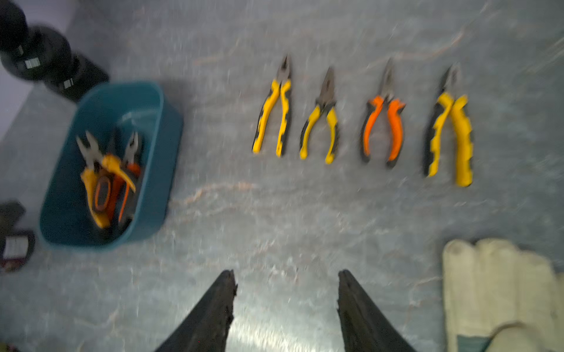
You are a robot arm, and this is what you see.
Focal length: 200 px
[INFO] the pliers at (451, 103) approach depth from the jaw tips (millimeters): 236
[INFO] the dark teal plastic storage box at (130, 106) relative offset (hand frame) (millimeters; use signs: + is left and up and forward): (288, 24, 313)
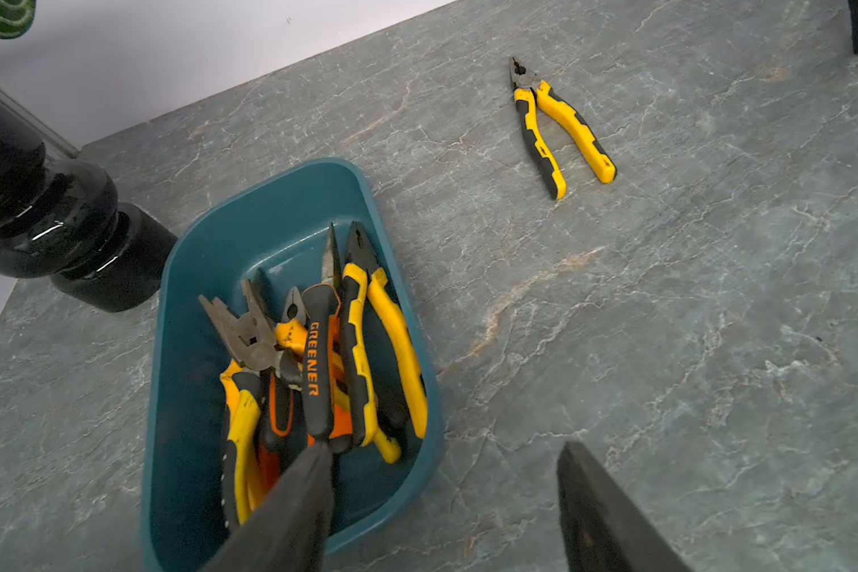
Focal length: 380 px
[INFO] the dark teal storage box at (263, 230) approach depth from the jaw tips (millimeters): 243
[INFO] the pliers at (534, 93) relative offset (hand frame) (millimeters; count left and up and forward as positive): (-94, 46, 324)
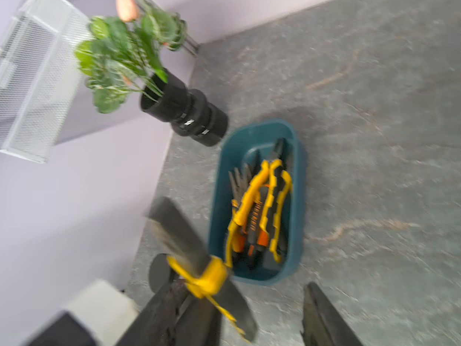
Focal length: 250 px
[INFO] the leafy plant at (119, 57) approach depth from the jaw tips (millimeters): 388
